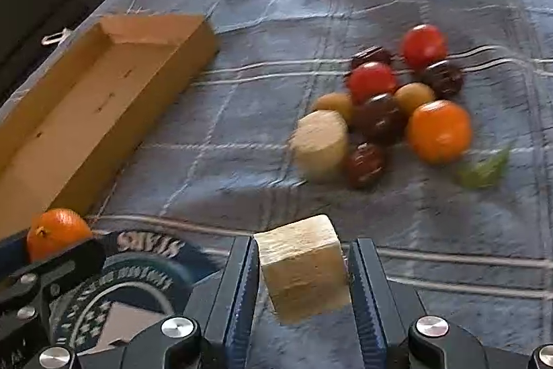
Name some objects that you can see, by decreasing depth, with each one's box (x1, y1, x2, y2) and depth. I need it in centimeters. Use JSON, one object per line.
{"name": "dark brown date", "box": [350, 46, 393, 71], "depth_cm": 28.0}
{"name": "red cherry tomato", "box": [402, 24, 448, 71], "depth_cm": 26.1}
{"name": "small brown fruit", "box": [311, 92, 353, 125], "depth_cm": 25.7}
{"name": "red cherry tomato", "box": [346, 62, 398, 104], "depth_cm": 25.6}
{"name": "dark brown date", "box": [417, 60, 464, 99], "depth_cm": 24.6}
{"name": "small brown fruit", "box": [395, 82, 436, 118], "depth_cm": 24.0}
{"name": "dark brown date", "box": [353, 93, 407, 145], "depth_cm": 23.6}
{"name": "dark brown date", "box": [343, 143, 387, 190], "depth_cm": 22.6}
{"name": "beige cylindrical food piece", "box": [290, 110, 348, 180], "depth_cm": 22.5}
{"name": "green leaf", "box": [455, 145, 513, 190], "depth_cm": 20.8}

